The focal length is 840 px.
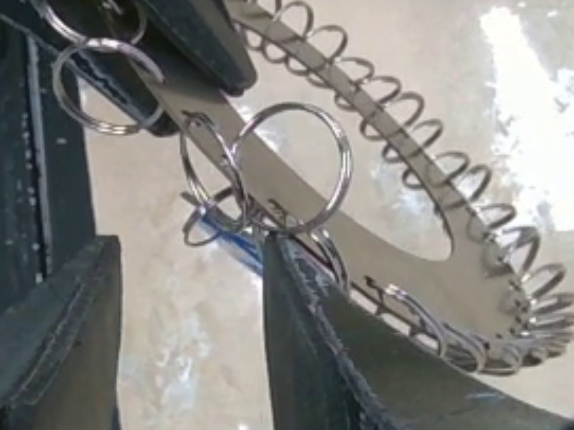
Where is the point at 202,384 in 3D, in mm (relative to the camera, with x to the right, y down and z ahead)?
(-48, 93, 467)

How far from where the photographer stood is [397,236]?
1.510ft

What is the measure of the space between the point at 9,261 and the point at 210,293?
0.140 m

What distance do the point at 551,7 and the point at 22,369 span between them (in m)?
0.446

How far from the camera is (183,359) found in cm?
47.5

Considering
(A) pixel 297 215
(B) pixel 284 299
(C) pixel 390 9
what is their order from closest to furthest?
1. (B) pixel 284 299
2. (A) pixel 297 215
3. (C) pixel 390 9

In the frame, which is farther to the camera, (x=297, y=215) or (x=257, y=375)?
(x=257, y=375)

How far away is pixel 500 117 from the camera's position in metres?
0.463

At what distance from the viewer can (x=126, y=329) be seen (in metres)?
0.490

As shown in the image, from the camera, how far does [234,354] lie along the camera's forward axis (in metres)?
0.467

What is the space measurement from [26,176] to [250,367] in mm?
202

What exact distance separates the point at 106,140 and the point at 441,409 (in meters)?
0.478

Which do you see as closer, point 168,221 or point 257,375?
point 257,375

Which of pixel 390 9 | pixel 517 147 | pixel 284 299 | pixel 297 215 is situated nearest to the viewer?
pixel 284 299

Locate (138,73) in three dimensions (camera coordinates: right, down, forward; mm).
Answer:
(-31, -29, 169)

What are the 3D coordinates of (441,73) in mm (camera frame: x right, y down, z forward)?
(87, -81, 479)

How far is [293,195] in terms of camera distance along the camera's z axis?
6.34 inches

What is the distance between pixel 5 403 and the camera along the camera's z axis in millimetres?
75

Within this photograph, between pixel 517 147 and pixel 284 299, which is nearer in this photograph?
pixel 284 299

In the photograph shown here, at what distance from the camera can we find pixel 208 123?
0.166 m

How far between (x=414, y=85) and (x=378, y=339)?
0.399 metres

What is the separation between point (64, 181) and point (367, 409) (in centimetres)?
48.2

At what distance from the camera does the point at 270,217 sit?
0.499 feet
